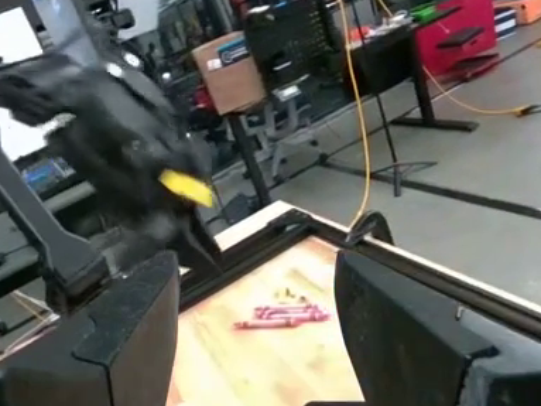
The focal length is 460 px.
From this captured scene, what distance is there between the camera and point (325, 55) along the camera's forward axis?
2.503m

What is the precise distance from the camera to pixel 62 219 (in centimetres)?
100.4

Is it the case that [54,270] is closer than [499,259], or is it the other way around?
[54,270]

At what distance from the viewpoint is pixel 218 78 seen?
2369 millimetres

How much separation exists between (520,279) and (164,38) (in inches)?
108.89

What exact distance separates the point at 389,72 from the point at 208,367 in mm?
3566

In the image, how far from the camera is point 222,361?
566 mm

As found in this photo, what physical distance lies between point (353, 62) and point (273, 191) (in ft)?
3.559

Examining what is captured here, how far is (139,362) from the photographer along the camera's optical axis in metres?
0.067

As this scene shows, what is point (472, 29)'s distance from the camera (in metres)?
3.849

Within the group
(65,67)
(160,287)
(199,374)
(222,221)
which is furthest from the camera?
(222,221)

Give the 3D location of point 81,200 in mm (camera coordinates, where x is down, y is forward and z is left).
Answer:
(-6, 1006, 434)

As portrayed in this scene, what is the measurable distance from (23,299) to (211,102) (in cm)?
170.4

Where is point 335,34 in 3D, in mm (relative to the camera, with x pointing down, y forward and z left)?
(-909, 2491, -345)

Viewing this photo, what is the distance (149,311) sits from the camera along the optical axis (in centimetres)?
7.2

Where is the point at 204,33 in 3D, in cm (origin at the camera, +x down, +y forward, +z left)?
(-131.5, 346.8, 51.8)

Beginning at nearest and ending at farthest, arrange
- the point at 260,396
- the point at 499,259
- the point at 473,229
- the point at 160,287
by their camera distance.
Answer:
the point at 160,287 → the point at 260,396 → the point at 499,259 → the point at 473,229

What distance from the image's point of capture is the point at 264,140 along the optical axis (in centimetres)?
352.7

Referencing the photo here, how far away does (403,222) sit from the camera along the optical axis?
2.415 m

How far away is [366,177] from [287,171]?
70.2cm

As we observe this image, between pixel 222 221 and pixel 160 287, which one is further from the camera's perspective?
pixel 222 221

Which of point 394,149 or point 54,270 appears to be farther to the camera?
point 394,149

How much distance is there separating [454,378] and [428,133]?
3530 mm
